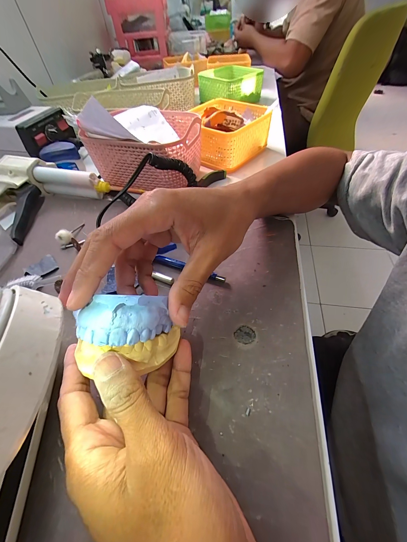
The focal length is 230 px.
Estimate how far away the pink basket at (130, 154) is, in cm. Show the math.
Opposite edges: (79, 138), (200, 121)
Real size ~ 18.9 cm
Size in the image = sqrt((200 - 79)**2 + (138 - 121)**2) = 122 px
Depth = focal length * real size / size in the image = 230 * 18.9 / 122 = 35.6 cm
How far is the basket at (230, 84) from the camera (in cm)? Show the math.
Opposite edges: (198, 83), (262, 84)
Real size ~ 17.6 cm
Size in the image = sqrt((262 - 198)**2 + (84 - 83)**2) = 64 px
Depth = focal length * real size / size in the image = 230 * 17.6 / 64 = 63.3 cm
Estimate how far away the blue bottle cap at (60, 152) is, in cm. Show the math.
Opposite edges: (39, 154), (78, 150)
Real size ~ 6.6 cm
Size in the image = sqrt((78 - 39)**2 + (154 - 150)**2) = 39 px
Depth = focal length * real size / size in the image = 230 * 6.6 / 39 = 38.9 cm
